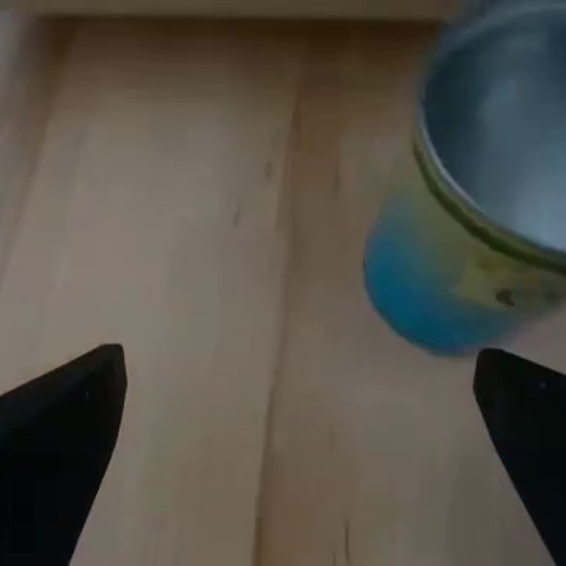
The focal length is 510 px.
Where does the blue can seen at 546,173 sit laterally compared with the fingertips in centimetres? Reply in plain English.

Taken left-right from the claw, the blue can seen at 546,173 is located 4.5 cm right.

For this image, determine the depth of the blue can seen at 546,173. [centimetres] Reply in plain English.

The distance from the camera to the blue can seen at 546,173 is 10.0 cm.

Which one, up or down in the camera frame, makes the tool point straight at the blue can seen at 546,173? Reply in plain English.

Going by the hand-eye camera, the hand must shift toward the blue can seen at 546,173 up.

